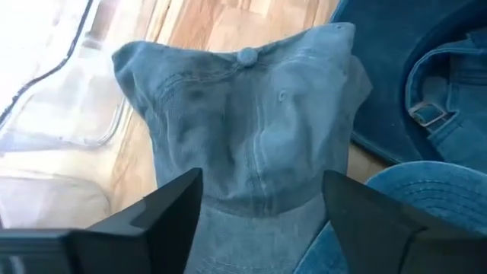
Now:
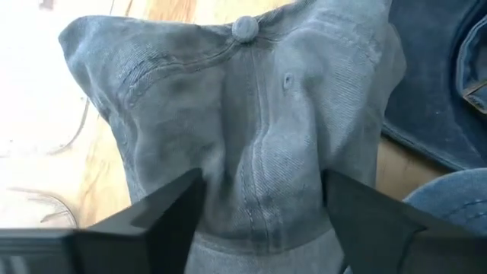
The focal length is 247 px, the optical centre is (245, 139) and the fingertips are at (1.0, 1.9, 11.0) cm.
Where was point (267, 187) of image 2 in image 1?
[265, 166]
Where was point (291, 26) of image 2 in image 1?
[282, 56]
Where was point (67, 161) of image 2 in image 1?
[102, 156]
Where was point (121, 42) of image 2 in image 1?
[159, 59]
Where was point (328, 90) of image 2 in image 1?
[311, 103]
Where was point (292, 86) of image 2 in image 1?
[285, 100]
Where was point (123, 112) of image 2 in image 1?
[157, 107]
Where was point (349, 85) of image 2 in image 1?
[326, 99]
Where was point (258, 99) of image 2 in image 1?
[255, 108]
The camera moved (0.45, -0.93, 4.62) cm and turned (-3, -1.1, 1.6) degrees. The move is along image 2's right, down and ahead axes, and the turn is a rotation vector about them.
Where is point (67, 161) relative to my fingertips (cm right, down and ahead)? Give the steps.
In image 1: (102, 156)
Lens distortion: small
With the camera's turn undone = (102, 156) rotated by (3, 1.1, -1.6) degrees = (109, 147)
Disparity in x = 109 − 67 = 42 px
Pixels from centre = 109 − 245 = -136 px
Depth = (focal length × move right − pixels from centre × move ahead) ÷ disparity = (247 × 0.45 − (-136) × 4.62) ÷ 42 = (111.15 − (-628.32)) ÷ 42 = 739.47 ÷ 42 = 17.6 cm
Right of the camera = (x − centre x) × depth ÷ focal length = (67 − 245) × 17.6 ÷ 247 = -12.7 cm
Down from the camera = (y − centre y) × depth ÷ focal length = (161 − 139) × 17.6 ÷ 247 = 1.6 cm
From the fingertips = (right, down, depth) − fingertips = (-12.7, 1.6, 17.6) − (1.0, 1.9, 11.0) = (-13.7, -0.3, 6.6) cm
Between the fingers? no
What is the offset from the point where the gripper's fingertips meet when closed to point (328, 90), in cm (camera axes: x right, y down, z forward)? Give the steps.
In image 1: (311, 103)
Lens distortion: small, but the parallax is too slight for a reliable depth
Depth by eye ≈ 10.6 cm
Right of the camera = (x − centre x) × depth ÷ focal length = (328 − 245) × 10.6 ÷ 247 = 3.6 cm
Down from the camera = (y − centre y) × depth ÷ focal length = (90 − 139) × 10.6 ÷ 247 = -2.1 cm
From the fingertips = (right, down, depth) − fingertips = (3.6, -2.1, 10.6) − (1.0, 1.9, 11.0) = (2.6, -4.0, -0.4) cm
Between the fingers? no
